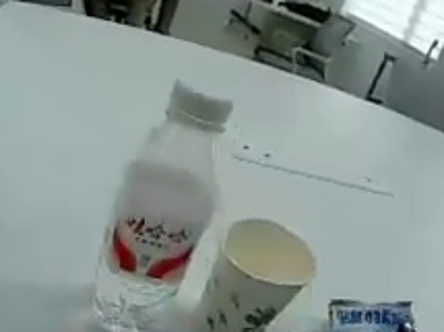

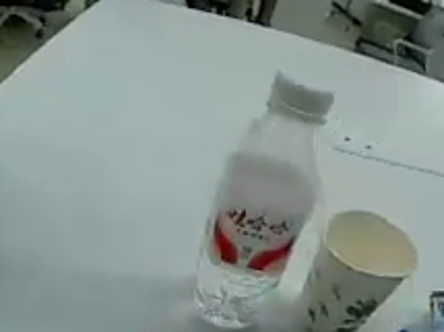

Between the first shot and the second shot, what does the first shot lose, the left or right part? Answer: Left.
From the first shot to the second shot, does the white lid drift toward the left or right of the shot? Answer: Right.
